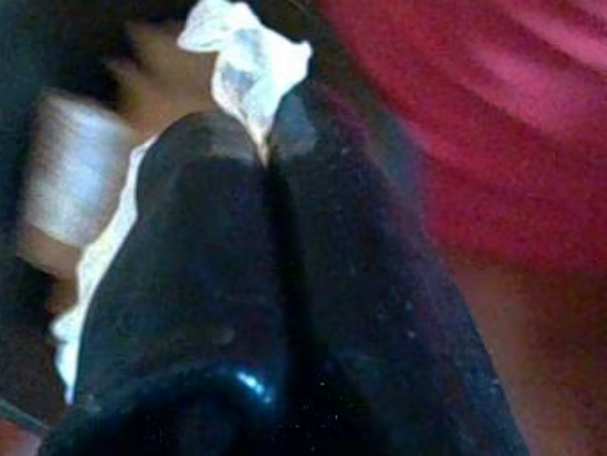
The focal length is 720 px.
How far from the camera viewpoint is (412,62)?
0.335m

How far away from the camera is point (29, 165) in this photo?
499mm

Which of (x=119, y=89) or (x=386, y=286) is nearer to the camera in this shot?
(x=386, y=286)

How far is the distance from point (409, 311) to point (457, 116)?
0.307m

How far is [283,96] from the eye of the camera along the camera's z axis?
0.292 ft

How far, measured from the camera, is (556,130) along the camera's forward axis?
1.154ft

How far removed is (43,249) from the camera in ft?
1.638

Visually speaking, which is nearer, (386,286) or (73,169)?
(386,286)

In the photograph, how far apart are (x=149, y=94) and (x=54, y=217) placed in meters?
0.111

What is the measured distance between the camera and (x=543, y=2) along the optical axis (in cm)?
27.0

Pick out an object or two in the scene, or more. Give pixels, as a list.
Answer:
- white tissue [238,57]

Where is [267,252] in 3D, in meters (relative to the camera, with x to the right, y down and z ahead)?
(-0.003, 0.002, 0.061)

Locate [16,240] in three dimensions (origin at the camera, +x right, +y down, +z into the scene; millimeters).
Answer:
(-205, 9, 498)

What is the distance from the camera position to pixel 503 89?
0.320 meters

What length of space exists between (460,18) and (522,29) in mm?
26

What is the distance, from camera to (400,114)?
0.375 meters
